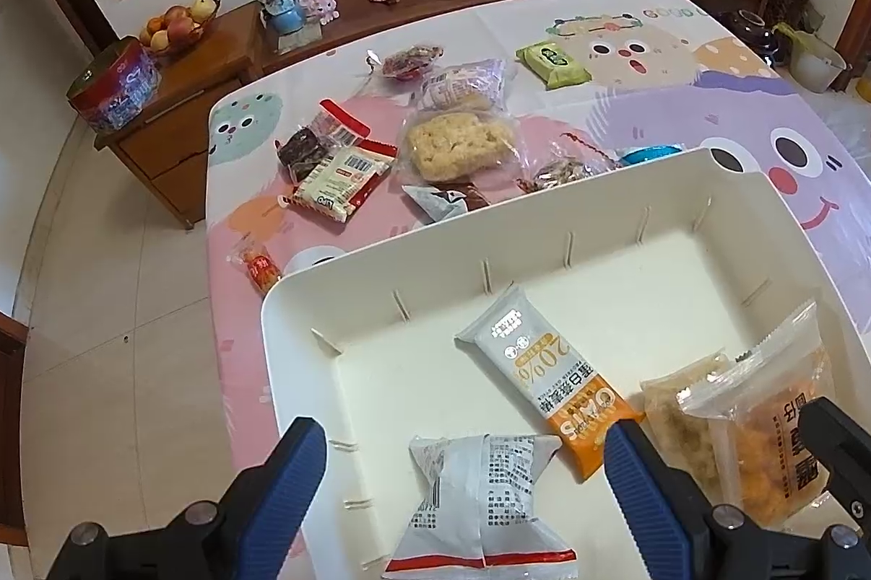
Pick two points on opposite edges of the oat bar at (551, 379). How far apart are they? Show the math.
Physical size ≈ 4.2 cm
Edge pixels: (528, 401), (579, 354)
Apparent size = √((579 - 528)² + (401 - 354)²) = 69 px
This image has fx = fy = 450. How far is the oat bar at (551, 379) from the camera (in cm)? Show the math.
Distance = focal length · physical size / apparent size = 450 · 4.2 / 69 = 27.4 cm
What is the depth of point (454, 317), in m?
0.30
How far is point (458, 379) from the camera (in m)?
0.28
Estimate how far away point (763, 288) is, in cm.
25.5
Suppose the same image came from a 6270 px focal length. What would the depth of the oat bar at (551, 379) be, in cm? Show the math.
Distance = focal length · physical size / apparent size = 6270 · 4.2 / 69 = 381.7 cm
